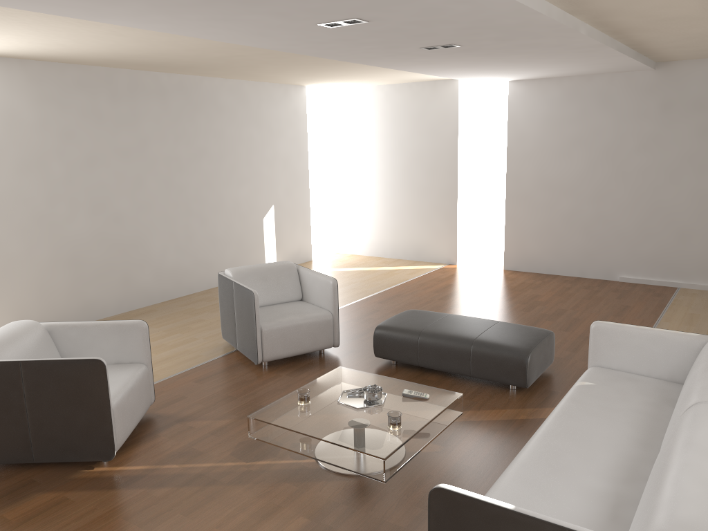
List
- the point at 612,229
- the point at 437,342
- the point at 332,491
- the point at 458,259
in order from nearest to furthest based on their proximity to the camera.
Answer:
the point at 332,491
the point at 437,342
the point at 612,229
the point at 458,259

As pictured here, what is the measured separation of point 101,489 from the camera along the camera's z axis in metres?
3.28

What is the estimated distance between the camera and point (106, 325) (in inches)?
159

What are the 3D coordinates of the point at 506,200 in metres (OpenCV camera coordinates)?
(2.06, -0.87, 8.28)

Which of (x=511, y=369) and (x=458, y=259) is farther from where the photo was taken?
(x=458, y=259)

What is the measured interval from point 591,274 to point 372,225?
3.33 m

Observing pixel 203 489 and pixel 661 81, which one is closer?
pixel 203 489

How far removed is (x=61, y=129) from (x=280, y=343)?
10.3 feet

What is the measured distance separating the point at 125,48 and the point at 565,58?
396 cm

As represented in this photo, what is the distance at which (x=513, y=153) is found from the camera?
812 cm

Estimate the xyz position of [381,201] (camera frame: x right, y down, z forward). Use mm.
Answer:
(418, -980, 9393)

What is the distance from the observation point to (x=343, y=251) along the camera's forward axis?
32.7 ft

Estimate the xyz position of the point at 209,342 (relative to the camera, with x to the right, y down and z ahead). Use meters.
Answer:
(-1.34, 0.71, 5.66)

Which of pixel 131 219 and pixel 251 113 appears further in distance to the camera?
pixel 251 113

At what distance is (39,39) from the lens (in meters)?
4.61

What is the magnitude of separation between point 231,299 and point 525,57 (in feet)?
11.4

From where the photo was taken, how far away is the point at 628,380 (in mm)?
3599

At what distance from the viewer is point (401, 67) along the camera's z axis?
244 inches

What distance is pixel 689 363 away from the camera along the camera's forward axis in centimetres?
354

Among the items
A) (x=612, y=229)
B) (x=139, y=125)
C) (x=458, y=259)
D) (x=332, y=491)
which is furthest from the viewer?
(x=458, y=259)

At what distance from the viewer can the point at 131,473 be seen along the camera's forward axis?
11.3ft

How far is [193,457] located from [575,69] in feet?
18.7

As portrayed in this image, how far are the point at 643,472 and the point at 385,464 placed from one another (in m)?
1.14
